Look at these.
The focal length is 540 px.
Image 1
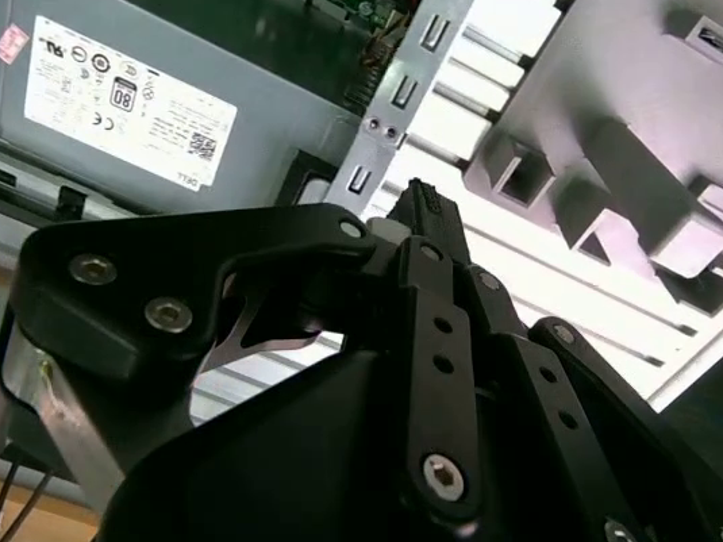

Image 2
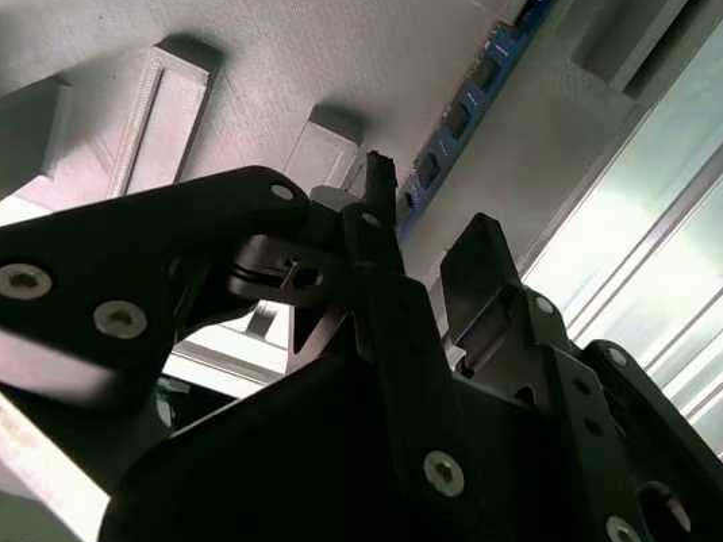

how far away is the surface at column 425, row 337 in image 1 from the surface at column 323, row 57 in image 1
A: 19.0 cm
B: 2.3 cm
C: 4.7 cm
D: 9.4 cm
A
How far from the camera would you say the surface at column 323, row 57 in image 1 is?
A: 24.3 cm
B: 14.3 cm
A
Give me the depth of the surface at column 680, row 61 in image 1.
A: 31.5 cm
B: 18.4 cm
A
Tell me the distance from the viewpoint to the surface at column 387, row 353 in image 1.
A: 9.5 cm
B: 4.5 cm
A
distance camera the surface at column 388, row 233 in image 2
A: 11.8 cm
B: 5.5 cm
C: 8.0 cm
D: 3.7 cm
A
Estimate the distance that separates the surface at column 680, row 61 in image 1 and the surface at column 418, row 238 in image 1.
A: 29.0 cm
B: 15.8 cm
A
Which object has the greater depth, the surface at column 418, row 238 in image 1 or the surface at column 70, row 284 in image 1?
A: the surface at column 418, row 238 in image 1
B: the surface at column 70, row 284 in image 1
A
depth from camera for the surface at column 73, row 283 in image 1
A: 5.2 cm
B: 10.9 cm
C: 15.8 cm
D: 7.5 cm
D
